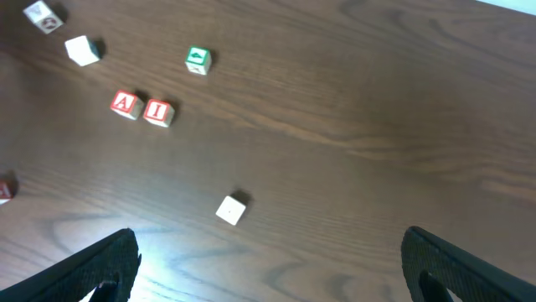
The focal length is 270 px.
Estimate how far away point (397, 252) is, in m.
0.407
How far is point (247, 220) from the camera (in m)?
0.405
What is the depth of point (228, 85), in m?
0.445
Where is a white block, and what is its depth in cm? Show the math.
Location: (229, 212)
Endpoints: (221, 204), (240, 216)
Size in pixels = sqrt((240 - 221)^2 + (216 - 204)^2) = 22 px
Actual size: about 3.0 cm
Depth = focal length * actual size / size in pixels = 270 * 3.0 / 22 = 36.8 cm
